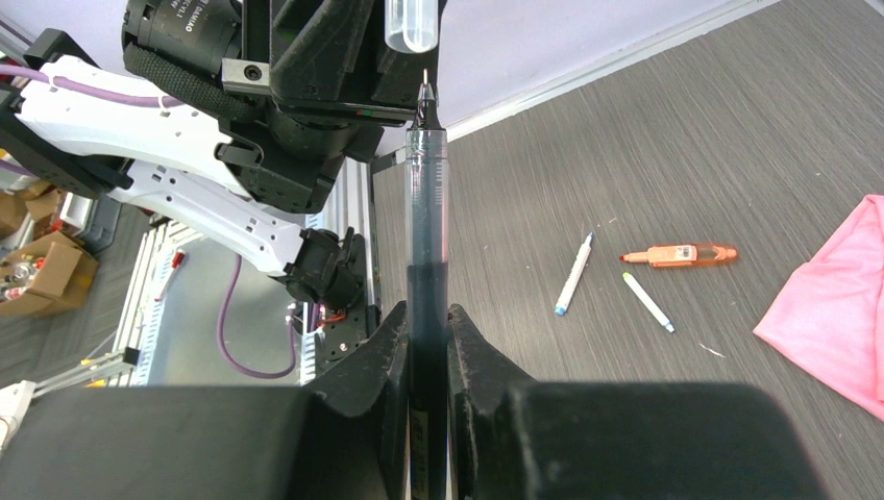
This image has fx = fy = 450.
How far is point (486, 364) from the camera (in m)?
0.09
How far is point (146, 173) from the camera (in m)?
0.43
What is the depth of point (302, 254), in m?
0.56
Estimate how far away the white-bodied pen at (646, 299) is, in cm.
47.3
